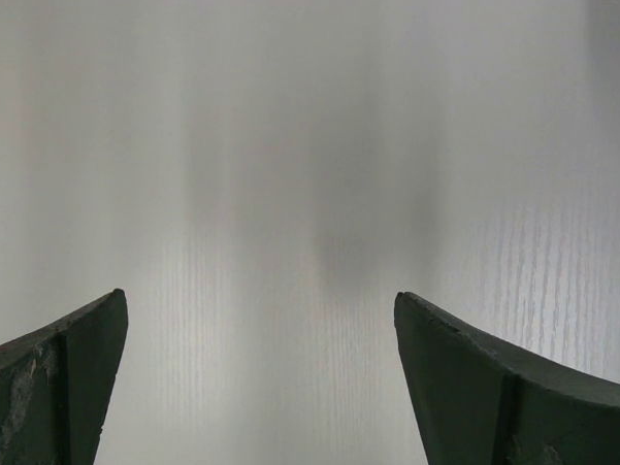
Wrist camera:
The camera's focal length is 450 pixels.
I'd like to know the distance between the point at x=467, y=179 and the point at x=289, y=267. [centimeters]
About 11.6 centimeters.
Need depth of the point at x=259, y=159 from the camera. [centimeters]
About 28.5 centimeters.
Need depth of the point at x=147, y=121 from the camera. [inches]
About 12.1 inches.
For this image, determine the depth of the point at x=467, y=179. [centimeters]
About 25.4 centimeters.
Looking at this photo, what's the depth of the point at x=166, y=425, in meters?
About 0.312 meters.
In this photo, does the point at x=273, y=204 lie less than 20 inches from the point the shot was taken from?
Yes.
